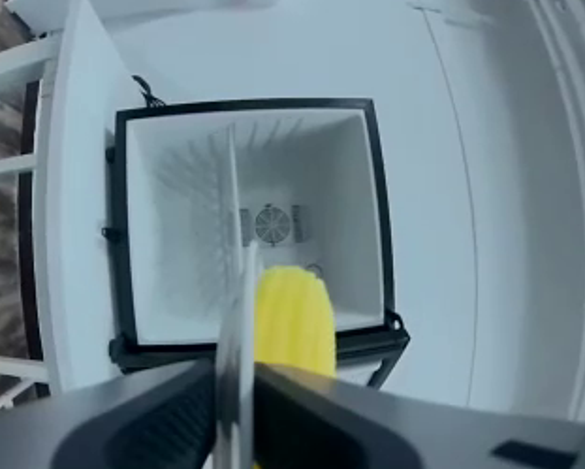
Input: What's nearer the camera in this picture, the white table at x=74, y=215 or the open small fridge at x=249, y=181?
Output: the white table
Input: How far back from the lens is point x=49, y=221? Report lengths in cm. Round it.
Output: about 27 centimeters
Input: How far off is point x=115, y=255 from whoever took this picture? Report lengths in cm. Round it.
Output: about 40 centimeters
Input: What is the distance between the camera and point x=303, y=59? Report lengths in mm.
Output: about 1178 millimeters
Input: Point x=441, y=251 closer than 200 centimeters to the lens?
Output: yes
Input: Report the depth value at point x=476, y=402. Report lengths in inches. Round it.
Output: about 54 inches
